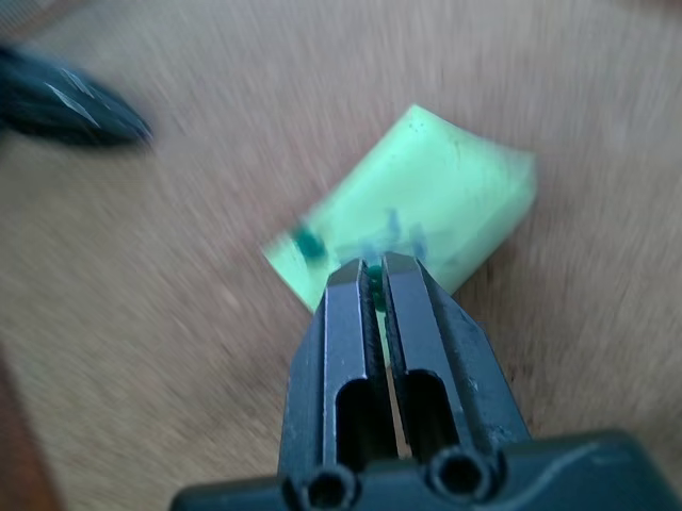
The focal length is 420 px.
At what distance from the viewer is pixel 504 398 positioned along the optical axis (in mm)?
61

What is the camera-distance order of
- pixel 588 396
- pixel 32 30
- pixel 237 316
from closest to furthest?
pixel 588 396 < pixel 237 316 < pixel 32 30

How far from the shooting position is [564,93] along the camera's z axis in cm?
15.3

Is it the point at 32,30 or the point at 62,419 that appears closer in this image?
the point at 62,419

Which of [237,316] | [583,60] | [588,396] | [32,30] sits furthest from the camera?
[32,30]

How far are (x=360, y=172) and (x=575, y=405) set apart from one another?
9.6 centimetres

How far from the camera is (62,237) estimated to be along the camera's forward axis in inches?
6.12

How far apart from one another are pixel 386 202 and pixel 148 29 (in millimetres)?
165

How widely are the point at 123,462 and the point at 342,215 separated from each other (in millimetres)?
94

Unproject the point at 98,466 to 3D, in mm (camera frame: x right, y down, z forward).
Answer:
(-67, 60, 118)

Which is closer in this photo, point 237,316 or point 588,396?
point 588,396

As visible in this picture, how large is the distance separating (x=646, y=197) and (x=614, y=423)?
72mm

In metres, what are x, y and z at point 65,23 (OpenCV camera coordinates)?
(-0.141, -0.121, 0.216)

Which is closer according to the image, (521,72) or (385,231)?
(385,231)

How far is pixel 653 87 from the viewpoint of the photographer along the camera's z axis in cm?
14.9

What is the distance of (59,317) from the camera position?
0.141 metres

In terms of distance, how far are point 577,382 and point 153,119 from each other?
0.180 m

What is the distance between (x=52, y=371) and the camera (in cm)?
13.2

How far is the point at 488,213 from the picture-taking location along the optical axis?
0.114 meters

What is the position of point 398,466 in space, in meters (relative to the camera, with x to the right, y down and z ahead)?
(0.008, 0.027, 0.054)

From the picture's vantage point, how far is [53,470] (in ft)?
0.390

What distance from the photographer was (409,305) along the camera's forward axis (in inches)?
3.03
